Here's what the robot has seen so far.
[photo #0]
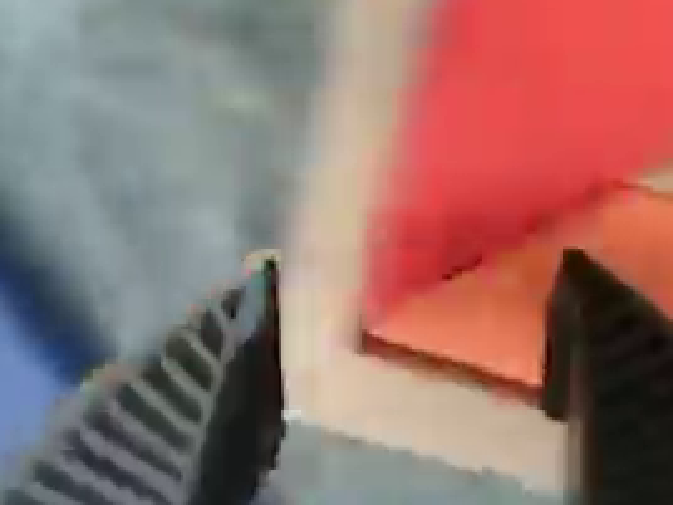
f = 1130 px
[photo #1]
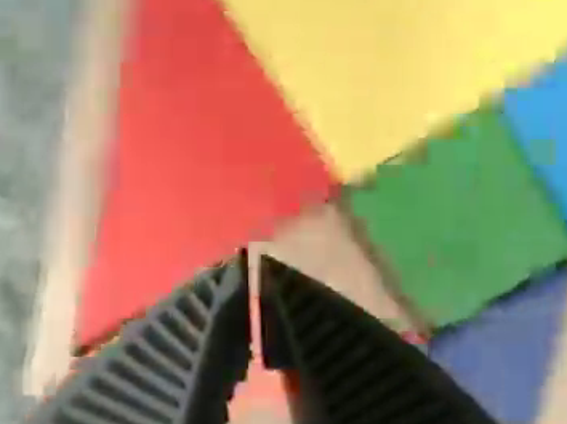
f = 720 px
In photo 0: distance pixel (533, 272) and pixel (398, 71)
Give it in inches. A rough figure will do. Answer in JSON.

{"answer_in": 1}

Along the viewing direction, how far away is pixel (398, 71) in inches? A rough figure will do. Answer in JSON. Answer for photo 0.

{"answer_in": 5}

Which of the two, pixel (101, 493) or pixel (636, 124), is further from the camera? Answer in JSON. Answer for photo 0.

{"answer": "pixel (636, 124)"}

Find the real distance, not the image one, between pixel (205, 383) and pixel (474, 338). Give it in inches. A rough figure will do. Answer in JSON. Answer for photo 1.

{"answer_in": 3}

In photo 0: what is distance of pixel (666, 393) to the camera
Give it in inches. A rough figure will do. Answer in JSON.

{"answer_in": 4}

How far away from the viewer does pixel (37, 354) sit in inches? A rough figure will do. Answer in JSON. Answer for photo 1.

{"answer_in": 7}

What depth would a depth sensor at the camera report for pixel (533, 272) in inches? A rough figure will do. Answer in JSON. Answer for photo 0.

{"answer_in": 5}

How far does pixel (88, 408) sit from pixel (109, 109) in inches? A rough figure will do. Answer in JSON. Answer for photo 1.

{"answer_in": 3}

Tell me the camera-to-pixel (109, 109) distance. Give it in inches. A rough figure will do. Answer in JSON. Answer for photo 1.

{"answer_in": 6}

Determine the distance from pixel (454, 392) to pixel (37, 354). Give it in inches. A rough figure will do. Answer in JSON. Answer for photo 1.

{"answer_in": 4}

